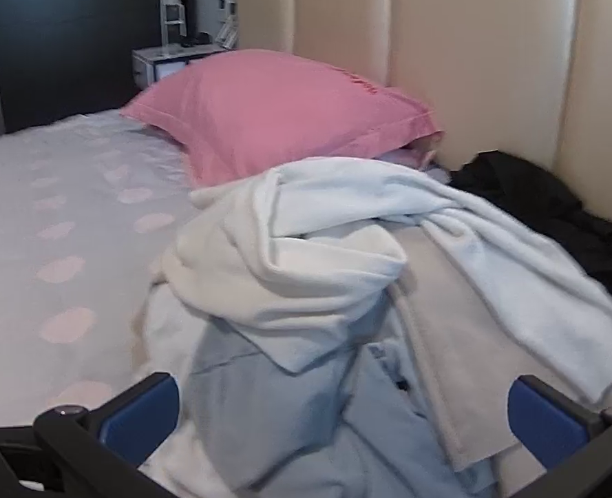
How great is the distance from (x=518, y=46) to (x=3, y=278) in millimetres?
904

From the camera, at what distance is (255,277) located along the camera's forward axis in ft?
1.15

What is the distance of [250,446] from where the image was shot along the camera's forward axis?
31.4 centimetres

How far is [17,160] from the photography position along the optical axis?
122.8cm

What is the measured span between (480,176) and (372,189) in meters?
0.55

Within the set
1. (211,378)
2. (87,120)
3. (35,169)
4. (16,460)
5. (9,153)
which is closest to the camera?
(16,460)

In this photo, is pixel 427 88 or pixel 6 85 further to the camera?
pixel 6 85

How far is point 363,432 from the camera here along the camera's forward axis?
311 mm

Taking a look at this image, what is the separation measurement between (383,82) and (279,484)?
0.99 metres

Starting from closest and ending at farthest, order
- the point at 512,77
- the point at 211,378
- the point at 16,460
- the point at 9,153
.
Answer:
the point at 16,460, the point at 211,378, the point at 512,77, the point at 9,153

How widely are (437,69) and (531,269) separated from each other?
69.2 centimetres

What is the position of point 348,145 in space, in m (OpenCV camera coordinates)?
(0.077, -0.189, 0.930)

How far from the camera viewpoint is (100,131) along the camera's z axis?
1408mm

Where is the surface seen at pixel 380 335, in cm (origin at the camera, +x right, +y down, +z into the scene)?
(4.6, 5.4, 31.8)

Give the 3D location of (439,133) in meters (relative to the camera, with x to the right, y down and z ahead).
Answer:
(0.264, -0.231, 0.990)

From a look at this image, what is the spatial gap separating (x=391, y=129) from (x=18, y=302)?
2.343 feet

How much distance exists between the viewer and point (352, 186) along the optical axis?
375mm

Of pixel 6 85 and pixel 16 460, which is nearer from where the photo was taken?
pixel 16 460

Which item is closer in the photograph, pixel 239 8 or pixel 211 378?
pixel 211 378

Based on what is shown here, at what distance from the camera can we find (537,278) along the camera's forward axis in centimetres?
36.7

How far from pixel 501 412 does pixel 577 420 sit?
224mm

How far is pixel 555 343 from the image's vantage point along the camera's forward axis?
33.8 centimetres

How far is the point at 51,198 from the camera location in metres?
0.97
